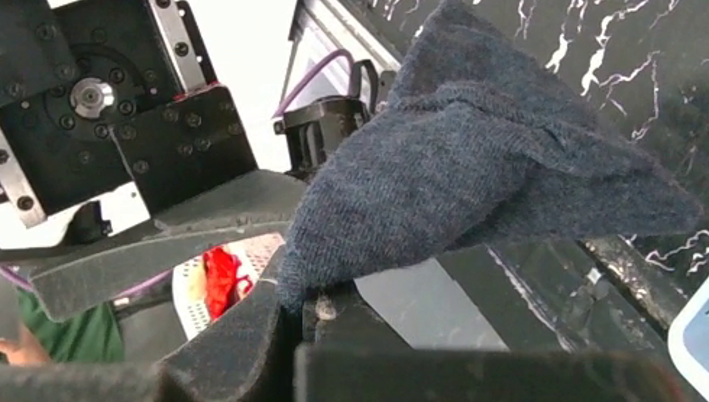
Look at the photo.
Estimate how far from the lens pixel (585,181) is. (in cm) 14.4cm or so.
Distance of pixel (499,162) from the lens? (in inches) 5.4in or so.
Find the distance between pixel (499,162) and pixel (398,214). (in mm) Around 27mm.
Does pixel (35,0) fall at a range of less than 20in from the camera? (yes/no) Yes
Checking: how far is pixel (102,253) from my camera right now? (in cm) Depth: 23.0cm.
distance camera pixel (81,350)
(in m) Pixel (81,350) sits about 1.291m away.
